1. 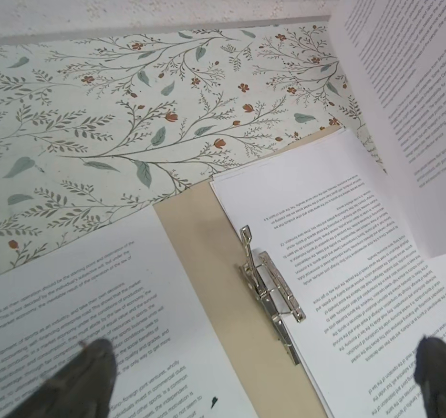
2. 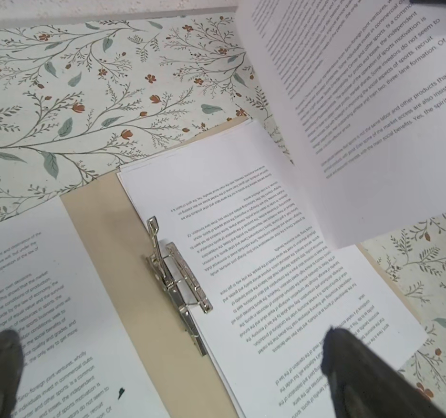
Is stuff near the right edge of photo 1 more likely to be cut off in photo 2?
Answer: No
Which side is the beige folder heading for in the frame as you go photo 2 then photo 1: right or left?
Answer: Right
